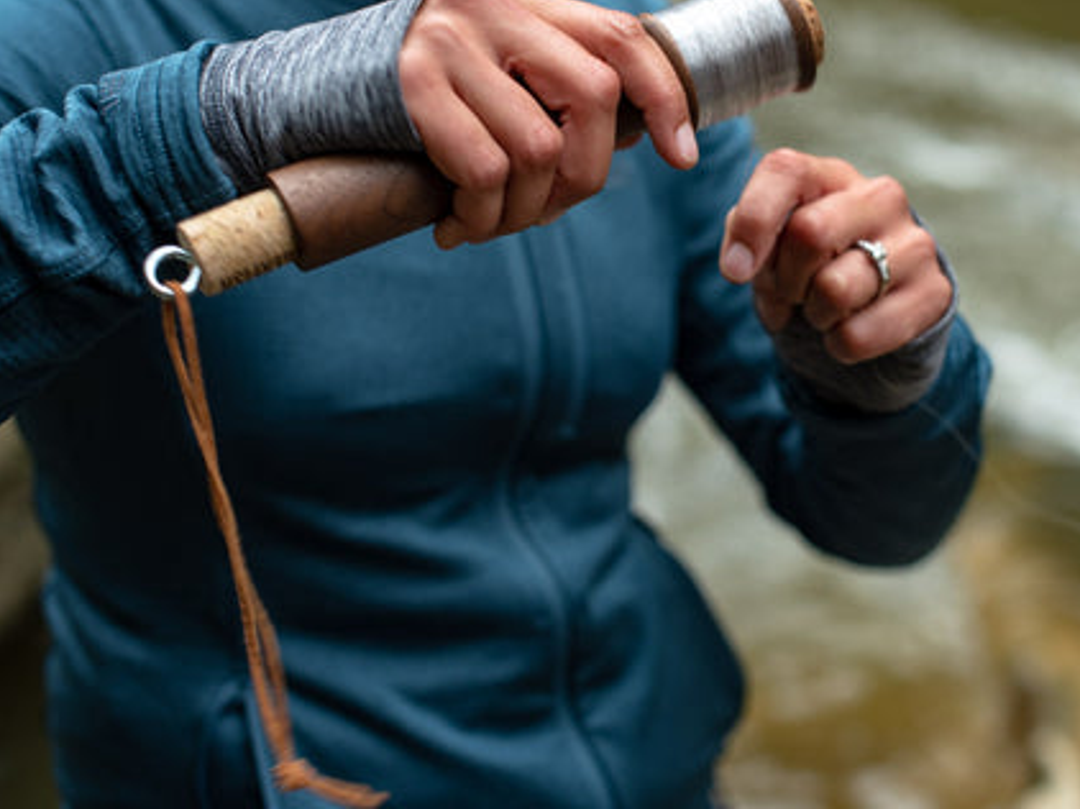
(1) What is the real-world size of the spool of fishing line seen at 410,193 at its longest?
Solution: Approximately 22.9 cm
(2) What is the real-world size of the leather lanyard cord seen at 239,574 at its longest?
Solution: Approximately 19.9 cm
